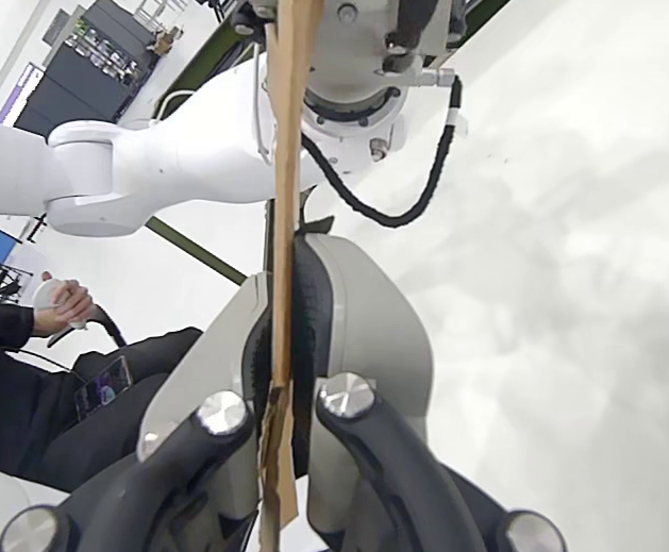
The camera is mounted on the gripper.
- Quick one: depth of the point at (449, 448)? [cm] Leave out the unit.
= 37.7
- Okay, how far behind the point at (345, 296) does the point at (546, 346) sit? [cm] Leave out the unit.
= 26.2
- For this photo, is the point at (103, 51) or the point at (668, 152) closer to the camera?
= point at (668, 152)
